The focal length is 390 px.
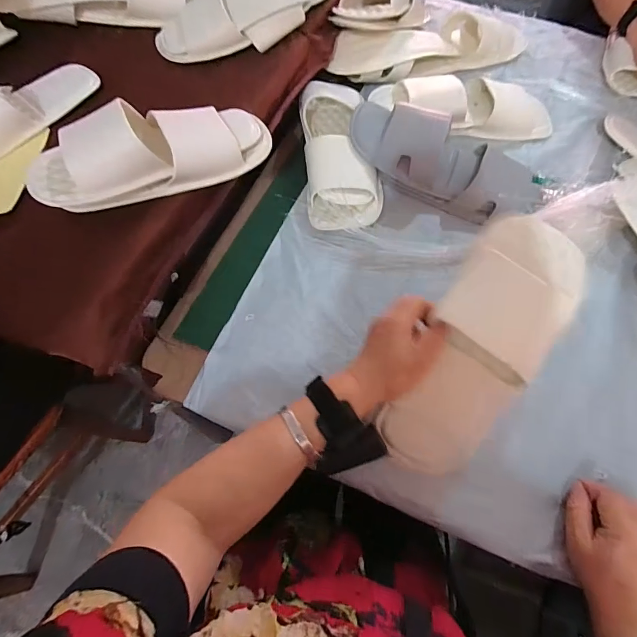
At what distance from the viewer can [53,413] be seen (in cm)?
74.4

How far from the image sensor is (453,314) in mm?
367

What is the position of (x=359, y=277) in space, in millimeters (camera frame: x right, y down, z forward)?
(55, -55, 523)

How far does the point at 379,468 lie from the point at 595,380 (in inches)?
11.47

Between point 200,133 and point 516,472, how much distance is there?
0.51 meters

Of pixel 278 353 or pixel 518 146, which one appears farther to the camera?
pixel 518 146

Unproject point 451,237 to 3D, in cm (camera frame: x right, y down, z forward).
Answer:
(19.1, -11.6, 56.1)

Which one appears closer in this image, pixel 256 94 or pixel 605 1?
pixel 256 94

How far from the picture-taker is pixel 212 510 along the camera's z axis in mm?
308

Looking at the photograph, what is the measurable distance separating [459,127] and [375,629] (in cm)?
66.6

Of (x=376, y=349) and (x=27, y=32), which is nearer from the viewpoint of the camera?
(x=376, y=349)

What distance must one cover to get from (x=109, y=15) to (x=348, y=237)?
49.0 cm

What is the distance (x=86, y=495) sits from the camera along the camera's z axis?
1028 mm

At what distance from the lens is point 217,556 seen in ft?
1.02

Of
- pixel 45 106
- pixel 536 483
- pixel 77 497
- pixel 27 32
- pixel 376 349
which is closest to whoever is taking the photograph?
pixel 376 349

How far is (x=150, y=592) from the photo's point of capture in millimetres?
258

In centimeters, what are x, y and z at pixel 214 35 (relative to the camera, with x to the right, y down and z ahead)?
(-14.2, -38.8, 53.6)

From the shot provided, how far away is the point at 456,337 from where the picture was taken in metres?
0.37

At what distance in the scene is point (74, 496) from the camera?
3.382 ft

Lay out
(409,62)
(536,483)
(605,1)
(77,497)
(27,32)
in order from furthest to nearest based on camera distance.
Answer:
(77,497)
(605,1)
(409,62)
(27,32)
(536,483)

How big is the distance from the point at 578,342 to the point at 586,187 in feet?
0.71

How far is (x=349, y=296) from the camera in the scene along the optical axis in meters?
0.51

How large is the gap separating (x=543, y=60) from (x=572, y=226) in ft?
1.51
